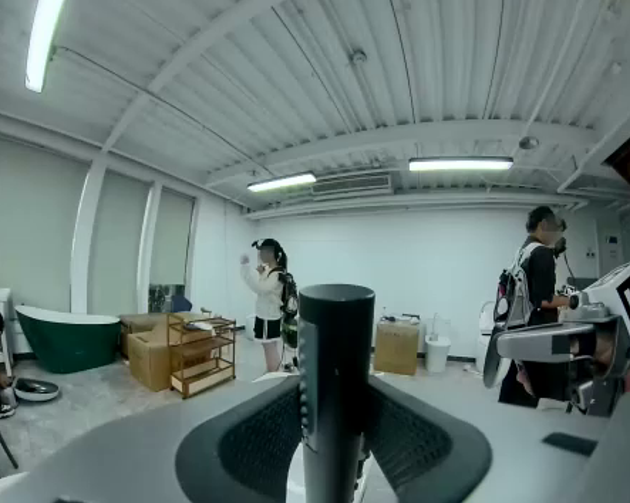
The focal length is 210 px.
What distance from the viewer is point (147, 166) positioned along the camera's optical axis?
290.8 centimetres

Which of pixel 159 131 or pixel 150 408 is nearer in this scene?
pixel 150 408

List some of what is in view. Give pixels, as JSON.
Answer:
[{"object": "green bathtub", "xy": [67, 337]}, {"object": "ribbed white ceiling", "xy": [340, 44]}]

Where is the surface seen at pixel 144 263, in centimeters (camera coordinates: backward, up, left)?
(-288.3, -14.3, 264.1)

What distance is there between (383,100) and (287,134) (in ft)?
3.94

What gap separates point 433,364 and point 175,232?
15.260 feet

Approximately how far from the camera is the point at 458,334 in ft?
9.31

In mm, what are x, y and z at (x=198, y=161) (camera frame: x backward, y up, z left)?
(-3175, 1471, 1879)

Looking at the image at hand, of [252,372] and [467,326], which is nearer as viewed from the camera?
[252,372]

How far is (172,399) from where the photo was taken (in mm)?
1537

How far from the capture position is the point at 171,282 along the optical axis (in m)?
3.39

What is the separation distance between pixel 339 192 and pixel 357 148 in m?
1.12

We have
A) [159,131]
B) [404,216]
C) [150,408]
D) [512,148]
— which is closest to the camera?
[150,408]

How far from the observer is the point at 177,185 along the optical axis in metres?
3.41

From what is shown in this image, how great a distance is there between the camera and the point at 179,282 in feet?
11.62

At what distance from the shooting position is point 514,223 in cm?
270.5

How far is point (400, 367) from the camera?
8.273 ft

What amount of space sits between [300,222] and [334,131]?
226.8 cm
